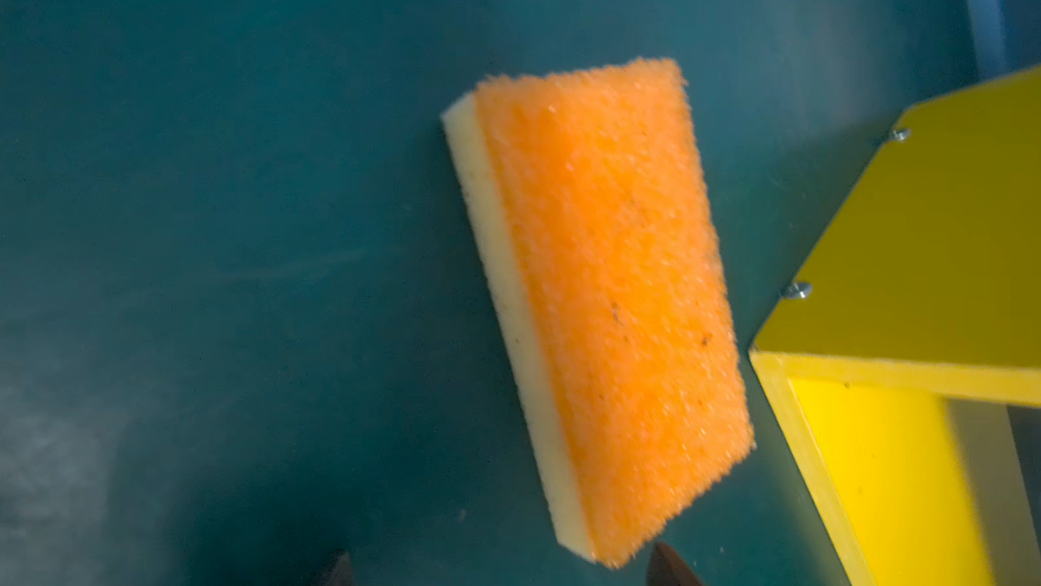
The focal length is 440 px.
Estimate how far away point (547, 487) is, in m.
0.125
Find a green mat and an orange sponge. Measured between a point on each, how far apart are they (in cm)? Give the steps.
Green mat: pixel (152, 219), depth ≈ 8.3 cm
Orange sponge: pixel (600, 314), depth ≈ 11.3 cm
Difference in the image plane ≈ 9.3 cm
Depth difference = 11.3 - 8.3 = 3.0 cm
Distance = √(difference in the image plane² + depth difference²) = √(9.3² + 3.0²) = 9.8 cm
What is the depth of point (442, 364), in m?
0.113
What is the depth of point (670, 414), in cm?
12.7
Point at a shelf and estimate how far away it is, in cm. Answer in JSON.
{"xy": [968, 219], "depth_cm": 16.3}
